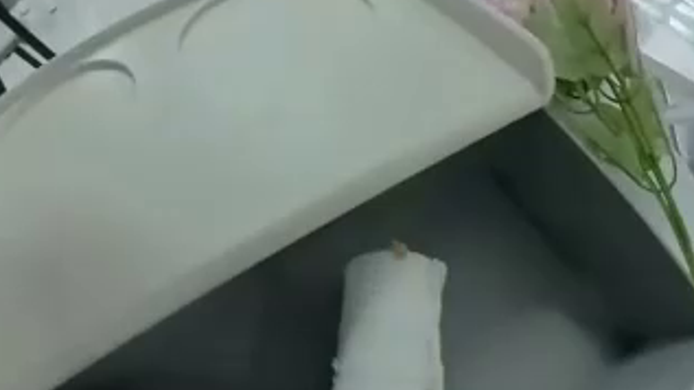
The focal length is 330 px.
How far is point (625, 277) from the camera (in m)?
0.125
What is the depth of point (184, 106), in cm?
9.9
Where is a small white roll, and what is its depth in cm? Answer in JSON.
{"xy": [386, 384], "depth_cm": 9.9}
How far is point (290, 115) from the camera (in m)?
0.100
